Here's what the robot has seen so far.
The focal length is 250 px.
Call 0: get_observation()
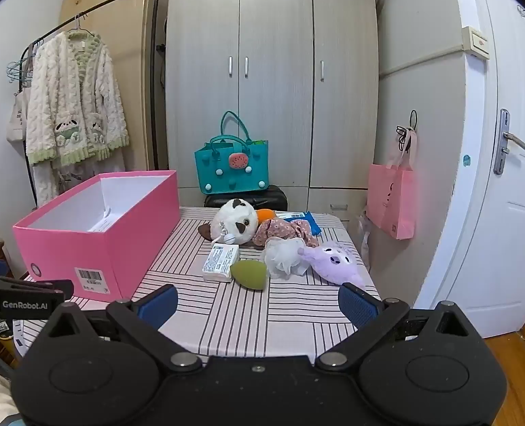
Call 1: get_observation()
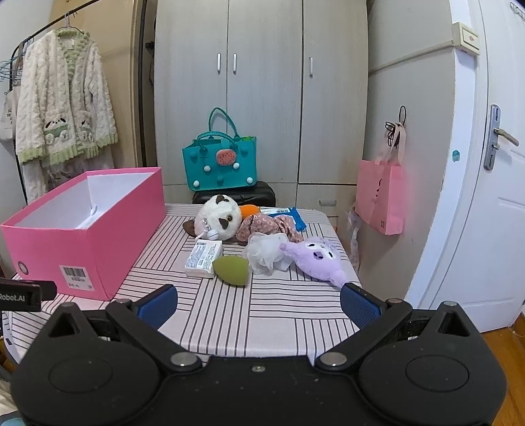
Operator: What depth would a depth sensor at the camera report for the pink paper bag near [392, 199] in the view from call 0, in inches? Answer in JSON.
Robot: {"result_in": 36.2}
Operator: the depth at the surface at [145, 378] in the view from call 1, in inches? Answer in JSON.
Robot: {"result_in": 1.7}
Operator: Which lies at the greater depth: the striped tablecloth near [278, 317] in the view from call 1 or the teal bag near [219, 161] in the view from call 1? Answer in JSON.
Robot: {"result": "teal bag"}
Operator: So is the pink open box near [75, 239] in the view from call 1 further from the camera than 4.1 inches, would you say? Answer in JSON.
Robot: {"result": true}
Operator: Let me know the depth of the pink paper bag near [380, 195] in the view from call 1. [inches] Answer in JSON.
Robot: {"result_in": 36.7}
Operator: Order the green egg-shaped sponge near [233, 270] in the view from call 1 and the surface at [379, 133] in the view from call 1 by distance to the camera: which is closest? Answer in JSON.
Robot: {"result": "green egg-shaped sponge near [233, 270] in the view from call 1"}
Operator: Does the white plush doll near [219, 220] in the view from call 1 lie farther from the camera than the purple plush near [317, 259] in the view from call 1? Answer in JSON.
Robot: {"result": true}
